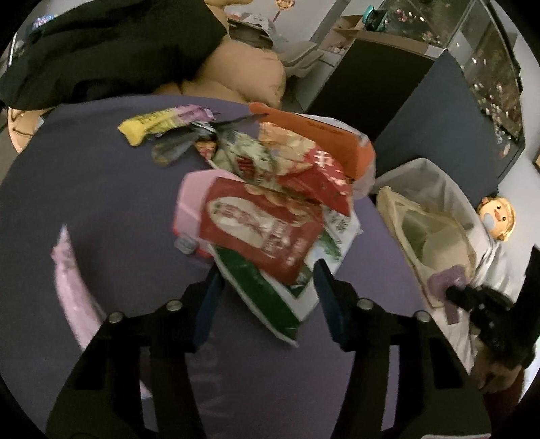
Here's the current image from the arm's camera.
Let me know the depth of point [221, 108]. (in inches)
approx. 12.2 in
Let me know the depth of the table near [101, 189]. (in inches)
approx. 5.6 in
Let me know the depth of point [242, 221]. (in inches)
approx. 4.5 in
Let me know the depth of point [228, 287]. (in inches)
approx. 5.5 in
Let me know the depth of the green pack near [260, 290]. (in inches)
approx. 4.3 in
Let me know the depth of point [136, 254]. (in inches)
approx. 5.0 in
